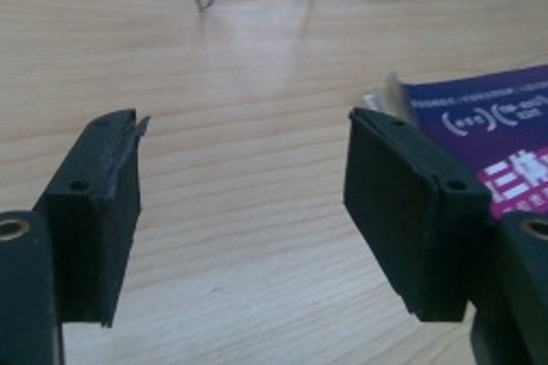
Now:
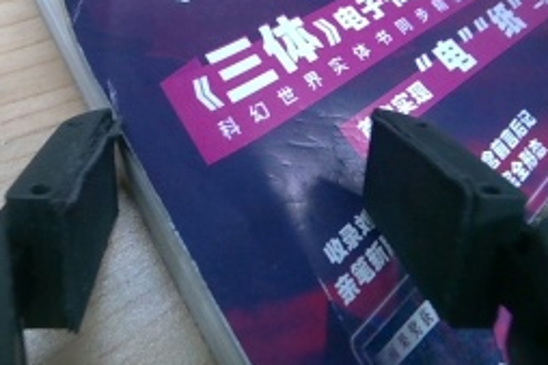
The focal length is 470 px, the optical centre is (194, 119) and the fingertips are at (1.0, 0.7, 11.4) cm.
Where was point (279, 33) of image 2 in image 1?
[522, 161]
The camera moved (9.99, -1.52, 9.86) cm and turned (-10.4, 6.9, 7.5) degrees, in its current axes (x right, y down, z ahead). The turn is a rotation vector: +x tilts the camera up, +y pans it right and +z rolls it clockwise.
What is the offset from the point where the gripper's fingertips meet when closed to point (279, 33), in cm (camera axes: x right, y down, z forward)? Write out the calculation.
In image 1: (522, 161)
Lens distortion: small
Corrected for the turn = (522, 161) rotated by (10.4, -6.9, -7.5) degrees = (443, 39)
Parallax in x = 443 - 279 = 164 px
Pixels from centre = 443 - 194 = 249 px
Depth = (focal length * move right - pixels from centre * move ahead) / parallax = (470 * 9.99 - 249 * 9.86) / 164 = (4695.3 - 2455.14) / 164 = 2240.16 / 164 = 13.7 cm
Right of the camera = (x - centre x) * depth / focal length = (279 - 194) * 13.7 / 470 = 2.5 cm
Down from the camera = (y - centre y) * depth / focal length = (33 - 119) * 13.7 / 470 = -2.5 cm
From the fingertips = (right, down, depth) - fingertips = (2.5, -2.5, 13.7) - (1.0, 0.7, 11.4) = (1.5, -3.2, 2.3) cm
Between the fingers? no
